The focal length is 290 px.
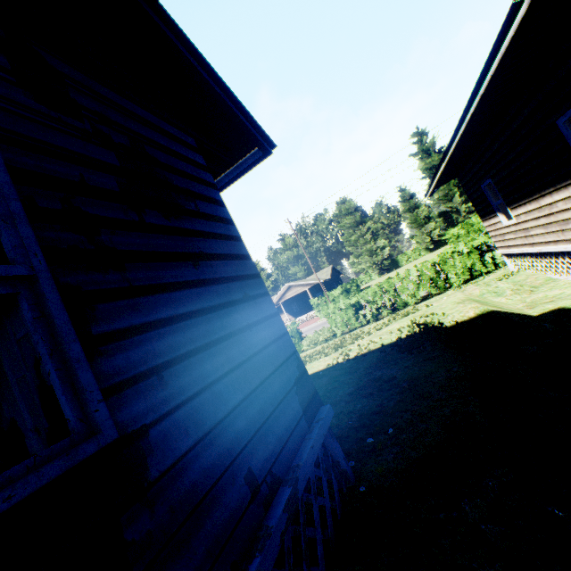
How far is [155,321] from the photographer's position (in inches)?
67.1

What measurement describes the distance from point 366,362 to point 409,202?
69896 millimetres

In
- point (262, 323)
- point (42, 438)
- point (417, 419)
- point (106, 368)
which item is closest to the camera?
point (106, 368)

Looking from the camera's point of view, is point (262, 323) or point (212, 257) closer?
point (212, 257)

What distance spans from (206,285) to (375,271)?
73830 mm

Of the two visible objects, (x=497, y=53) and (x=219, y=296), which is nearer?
(x=219, y=296)

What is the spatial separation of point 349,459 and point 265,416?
1.76m

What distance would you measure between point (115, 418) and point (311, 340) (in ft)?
52.3

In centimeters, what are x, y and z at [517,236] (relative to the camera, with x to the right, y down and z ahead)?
(749, -157, 920)

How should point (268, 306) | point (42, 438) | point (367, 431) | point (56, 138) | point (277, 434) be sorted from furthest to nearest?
point (42, 438), point (367, 431), point (268, 306), point (277, 434), point (56, 138)

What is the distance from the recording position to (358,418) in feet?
13.6

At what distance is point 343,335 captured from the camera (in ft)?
50.1

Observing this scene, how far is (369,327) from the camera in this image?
13.9 metres

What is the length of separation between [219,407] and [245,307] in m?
1.01

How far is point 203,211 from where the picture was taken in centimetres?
281

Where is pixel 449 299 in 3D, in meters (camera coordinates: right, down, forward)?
(5.02, 0.42, 8.76)

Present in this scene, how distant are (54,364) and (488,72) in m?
5.96

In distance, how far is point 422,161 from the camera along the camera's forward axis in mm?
74188

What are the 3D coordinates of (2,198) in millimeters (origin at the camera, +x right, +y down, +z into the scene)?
(-1277, -392, 1287)

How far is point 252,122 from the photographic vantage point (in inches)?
152

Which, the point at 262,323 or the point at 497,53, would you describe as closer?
the point at 262,323

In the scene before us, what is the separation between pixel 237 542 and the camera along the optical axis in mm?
1504

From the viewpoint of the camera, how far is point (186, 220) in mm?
2467
